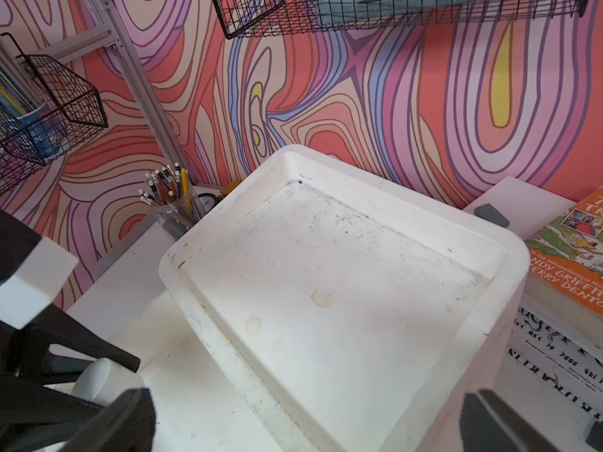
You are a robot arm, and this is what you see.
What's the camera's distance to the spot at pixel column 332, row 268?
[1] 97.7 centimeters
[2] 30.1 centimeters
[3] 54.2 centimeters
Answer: 2
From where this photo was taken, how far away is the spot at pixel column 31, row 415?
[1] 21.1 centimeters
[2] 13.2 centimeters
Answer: 1
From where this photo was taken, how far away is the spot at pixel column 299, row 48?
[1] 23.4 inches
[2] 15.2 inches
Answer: 1
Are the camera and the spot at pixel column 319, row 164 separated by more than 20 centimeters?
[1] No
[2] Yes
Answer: 2
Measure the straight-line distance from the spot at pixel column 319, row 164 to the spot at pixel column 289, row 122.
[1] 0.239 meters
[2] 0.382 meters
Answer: 2
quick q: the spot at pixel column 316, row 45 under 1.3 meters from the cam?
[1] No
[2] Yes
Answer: 2
